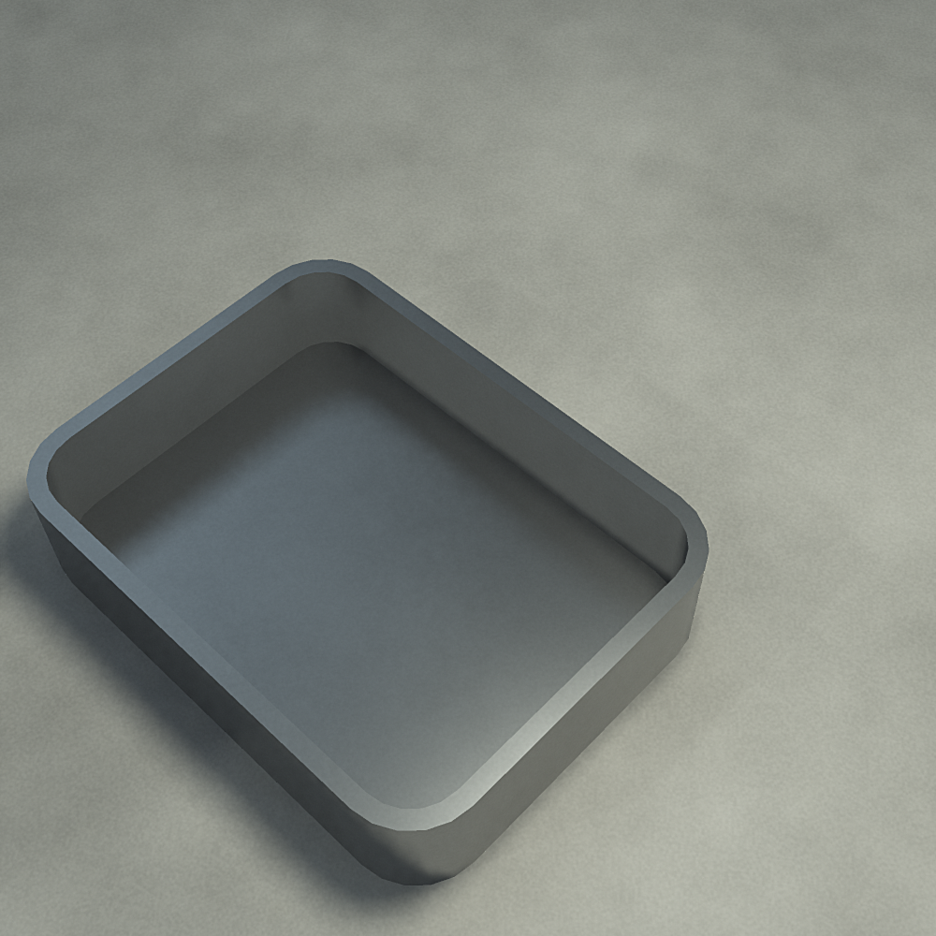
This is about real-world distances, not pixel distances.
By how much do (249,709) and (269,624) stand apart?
0.040m

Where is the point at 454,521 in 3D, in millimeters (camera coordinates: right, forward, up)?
(-3, 314, -12)

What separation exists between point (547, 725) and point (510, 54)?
0.751ft

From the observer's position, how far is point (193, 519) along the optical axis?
315 mm

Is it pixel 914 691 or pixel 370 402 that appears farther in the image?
pixel 370 402

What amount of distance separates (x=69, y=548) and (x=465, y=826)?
0.100m

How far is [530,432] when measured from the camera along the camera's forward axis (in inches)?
12.14

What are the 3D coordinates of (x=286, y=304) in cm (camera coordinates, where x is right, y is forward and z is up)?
(-4.2, 32.9, 3.8)

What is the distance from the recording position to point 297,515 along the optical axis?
31.5 centimetres

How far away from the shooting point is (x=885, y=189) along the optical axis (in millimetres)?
379

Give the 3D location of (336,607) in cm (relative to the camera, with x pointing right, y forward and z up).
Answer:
(-2.8, 30.1, -3.0)

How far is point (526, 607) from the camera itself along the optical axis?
30.1cm

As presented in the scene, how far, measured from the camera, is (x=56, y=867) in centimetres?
27.2

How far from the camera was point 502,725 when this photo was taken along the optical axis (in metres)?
0.285

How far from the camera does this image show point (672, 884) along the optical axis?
0.881ft

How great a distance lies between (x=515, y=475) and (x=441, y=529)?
0.022 meters

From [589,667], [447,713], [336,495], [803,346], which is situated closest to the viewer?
[589,667]

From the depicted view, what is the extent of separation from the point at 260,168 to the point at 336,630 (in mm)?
149

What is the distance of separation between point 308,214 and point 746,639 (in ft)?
0.537

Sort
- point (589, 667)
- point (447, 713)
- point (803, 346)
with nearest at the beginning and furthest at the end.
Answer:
point (589, 667) → point (447, 713) → point (803, 346)

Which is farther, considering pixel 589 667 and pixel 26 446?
pixel 26 446

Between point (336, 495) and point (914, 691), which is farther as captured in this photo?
point (336, 495)

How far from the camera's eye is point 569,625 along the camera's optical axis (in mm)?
298
